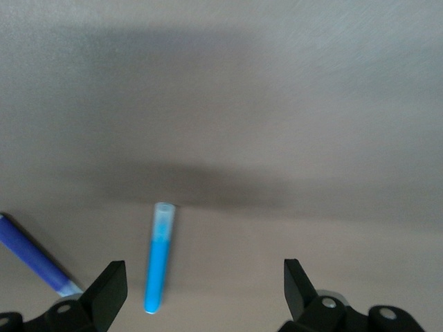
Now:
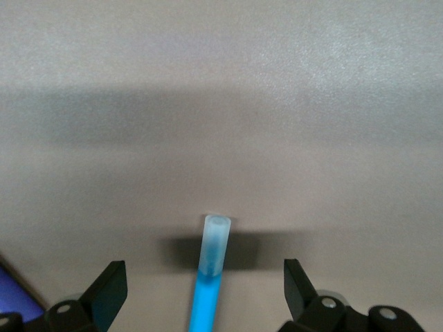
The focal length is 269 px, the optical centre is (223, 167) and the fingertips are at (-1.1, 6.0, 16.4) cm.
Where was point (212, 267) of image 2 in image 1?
[162, 237]
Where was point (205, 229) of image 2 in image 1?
[155, 212]
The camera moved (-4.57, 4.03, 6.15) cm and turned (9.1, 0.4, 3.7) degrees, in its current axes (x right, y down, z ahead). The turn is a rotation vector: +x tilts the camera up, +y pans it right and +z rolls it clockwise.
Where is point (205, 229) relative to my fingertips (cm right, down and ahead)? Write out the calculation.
In image 1: (155, 212)
Lens distortion: small
Without the rotation = (155, 212) rotated by (-9.1, -0.4, -3.7) degrees = (155, 262)
Disparity in x = 155 - 205 = -50 px
Pixels from centre = 155 - 223 = -68 px
Depth = (focal length * move right - pixels from centre * move ahead) / disparity = (269 * (-4.57) - (-68) * 6.15) / (-50) = (-1229.33 - (-418.2)) / (-50) = -811.13 / (-50) = 16.2 cm
Right of the camera = (x - centre x) * depth / focal length = (205 - 223) * 16.2 / 269 = -1.1 cm
Down from the camera = (y - centre y) * depth / focal length = (229 - 167) * 16.2 / 269 = 3.7 cm
Offset = (right, down, depth) - fingertips = (-1.1, 3.7, 16.2) - (-1.1, 6.0, 16.4) = (0.0, -2.3, -0.2) cm
Would the fingertips close on that exact spot? no
